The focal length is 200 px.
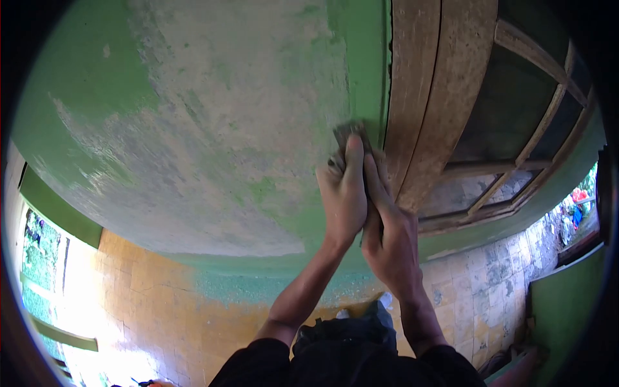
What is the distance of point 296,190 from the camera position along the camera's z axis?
1.121 ft

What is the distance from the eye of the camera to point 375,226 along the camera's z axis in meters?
0.22

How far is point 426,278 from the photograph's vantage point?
1.25 m

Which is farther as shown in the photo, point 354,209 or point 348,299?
point 348,299

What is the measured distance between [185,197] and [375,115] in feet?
1.22

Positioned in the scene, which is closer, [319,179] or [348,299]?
[319,179]

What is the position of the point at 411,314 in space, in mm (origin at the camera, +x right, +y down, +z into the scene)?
(162, 189, 242)

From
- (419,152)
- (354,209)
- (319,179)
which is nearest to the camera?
(354,209)

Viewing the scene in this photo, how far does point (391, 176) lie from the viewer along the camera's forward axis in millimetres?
310

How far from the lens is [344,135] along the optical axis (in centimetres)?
22.3

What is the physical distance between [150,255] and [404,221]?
248.5cm

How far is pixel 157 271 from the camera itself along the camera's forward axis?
1.55 meters

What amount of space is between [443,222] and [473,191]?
60.53 inches

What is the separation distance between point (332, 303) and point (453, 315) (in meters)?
1.06

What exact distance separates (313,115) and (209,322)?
5.823 feet

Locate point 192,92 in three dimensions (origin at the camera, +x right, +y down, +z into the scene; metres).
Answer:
(-0.125, -0.109, 0.162)

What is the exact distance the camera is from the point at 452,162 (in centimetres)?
33.8

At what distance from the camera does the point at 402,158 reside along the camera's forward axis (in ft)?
0.88

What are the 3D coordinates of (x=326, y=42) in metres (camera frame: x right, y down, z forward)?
(0.015, -0.131, 0.133)

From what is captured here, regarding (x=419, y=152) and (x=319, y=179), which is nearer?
(x=319, y=179)

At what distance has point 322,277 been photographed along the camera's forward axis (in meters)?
0.27

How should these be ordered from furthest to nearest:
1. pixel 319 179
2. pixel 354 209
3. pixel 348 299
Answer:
pixel 348 299
pixel 319 179
pixel 354 209

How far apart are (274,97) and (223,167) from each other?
0.15 meters
